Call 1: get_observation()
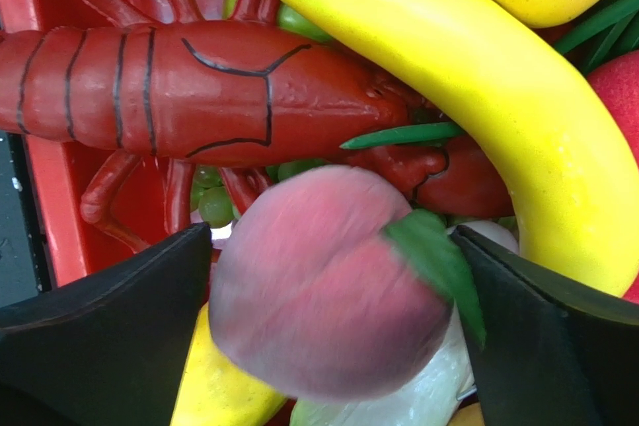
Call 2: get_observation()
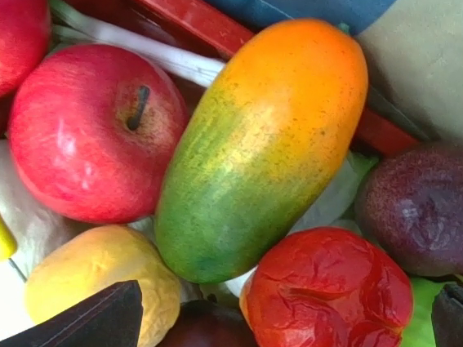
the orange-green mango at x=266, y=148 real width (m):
0.055
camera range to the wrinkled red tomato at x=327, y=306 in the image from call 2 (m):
0.181
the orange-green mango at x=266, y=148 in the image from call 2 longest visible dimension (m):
0.111
